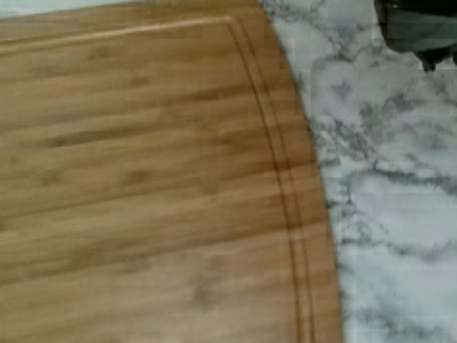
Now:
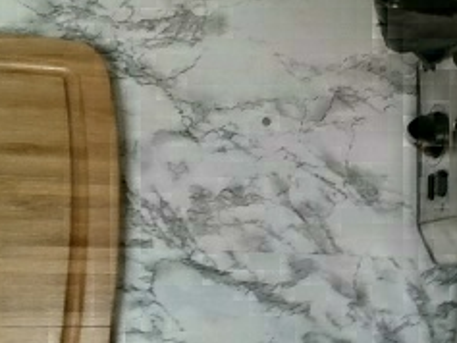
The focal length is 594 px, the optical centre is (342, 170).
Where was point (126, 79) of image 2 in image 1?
[276, 21]
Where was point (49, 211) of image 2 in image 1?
[249, 143]
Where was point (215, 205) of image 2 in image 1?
[383, 115]
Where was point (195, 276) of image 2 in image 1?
[385, 182]
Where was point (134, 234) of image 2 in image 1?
[321, 155]
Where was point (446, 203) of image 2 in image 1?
out of view
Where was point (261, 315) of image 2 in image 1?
[454, 205]
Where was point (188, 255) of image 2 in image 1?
[373, 164]
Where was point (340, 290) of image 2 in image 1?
out of view
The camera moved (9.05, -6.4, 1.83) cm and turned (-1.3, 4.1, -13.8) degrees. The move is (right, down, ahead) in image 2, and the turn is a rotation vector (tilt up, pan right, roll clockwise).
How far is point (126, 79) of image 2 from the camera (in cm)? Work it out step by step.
In image 1: (276, 21)
Lens distortion: small
Without the rotation = (276, 21) rotated by (1.3, -4.1, 13.8) degrees = (272, -11)
Disparity in x = 272 - 126 = 146 px
Pixels from centre = 272 - 342 = -70 px
Depth = (focal length * move right - pixels from centre * move ahead) / disparity = (594 * 9.05 - (-70) * 1.83) / 146 = (5375.7 - (-128.1)) / 146 = 5503.8 / 146 = 37.7 cm
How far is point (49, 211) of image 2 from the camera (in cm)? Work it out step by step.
In image 1: (249, 143)
Lens distortion: small
Without the rotation = (249, 143) rotated by (1.3, -4.1, 13.8) degrees = (216, 102)
Disparity in x = 216 - 49 = 167 px
Pixels from centre = 216 - 342 = -126 px
Depth = (focal length * move right - pixels from centre * move ahead) / disparity = (594 * 9.05 - (-126) * 1.83) / 167 = (5375.7 - (-230.58)) / 167 = 5606.28 / 167 = 33.6 cm
